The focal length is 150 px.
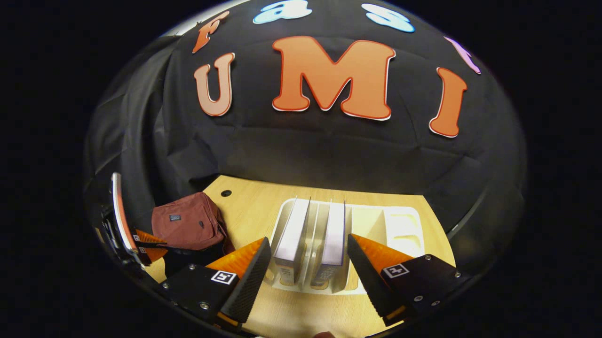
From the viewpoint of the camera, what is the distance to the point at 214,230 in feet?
1.122

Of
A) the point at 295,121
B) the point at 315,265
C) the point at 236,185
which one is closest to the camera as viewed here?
the point at 315,265

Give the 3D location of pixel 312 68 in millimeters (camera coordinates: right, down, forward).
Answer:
(32, -332, 327)

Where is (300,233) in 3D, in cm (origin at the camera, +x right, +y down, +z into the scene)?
(-0.2, 9.9, 20.1)

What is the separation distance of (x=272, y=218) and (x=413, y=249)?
0.455 metres

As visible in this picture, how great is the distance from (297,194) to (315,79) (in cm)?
50.3

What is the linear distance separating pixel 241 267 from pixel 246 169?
61.4 cm

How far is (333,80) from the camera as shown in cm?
33.9

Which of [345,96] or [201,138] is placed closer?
[345,96]

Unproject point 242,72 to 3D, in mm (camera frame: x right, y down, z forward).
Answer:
(-196, -381, 365)

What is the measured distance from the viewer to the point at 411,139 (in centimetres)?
38.6

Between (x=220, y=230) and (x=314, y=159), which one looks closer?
(x=220, y=230)

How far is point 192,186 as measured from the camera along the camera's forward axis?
621mm

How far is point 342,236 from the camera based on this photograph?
0.636ft

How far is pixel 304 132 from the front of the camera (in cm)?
46.9

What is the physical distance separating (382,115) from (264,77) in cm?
38.3

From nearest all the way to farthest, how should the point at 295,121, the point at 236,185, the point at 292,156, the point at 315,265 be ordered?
the point at 315,265
the point at 295,121
the point at 292,156
the point at 236,185

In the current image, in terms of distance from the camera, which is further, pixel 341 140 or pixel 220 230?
pixel 341 140

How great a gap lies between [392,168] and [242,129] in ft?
1.909

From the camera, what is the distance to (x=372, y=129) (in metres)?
0.408

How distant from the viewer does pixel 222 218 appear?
1.596ft

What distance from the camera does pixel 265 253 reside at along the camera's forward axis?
4.79 inches

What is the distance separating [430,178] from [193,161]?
112.5 cm
